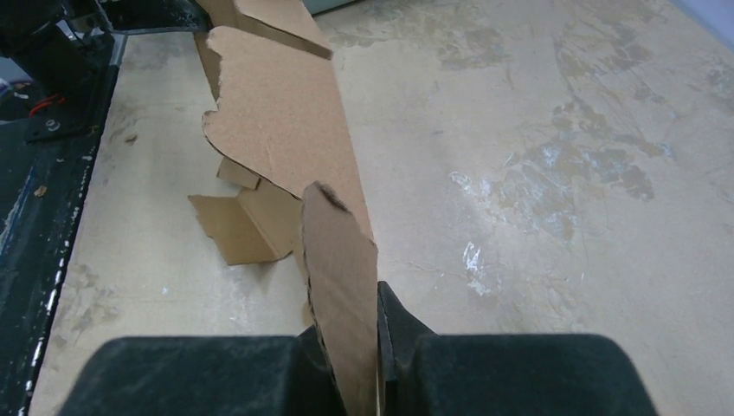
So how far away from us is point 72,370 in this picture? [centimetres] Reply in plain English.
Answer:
From the viewpoint of this photo, point 72,370 is 29.1 centimetres away.
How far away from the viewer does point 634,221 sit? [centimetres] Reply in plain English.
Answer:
Relative to the camera, point 634,221 sits at a depth of 30.6 centimetres.
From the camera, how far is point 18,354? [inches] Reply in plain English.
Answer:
Measured from the camera, point 18,354 is 11.8 inches away.
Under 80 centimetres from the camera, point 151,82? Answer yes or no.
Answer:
yes
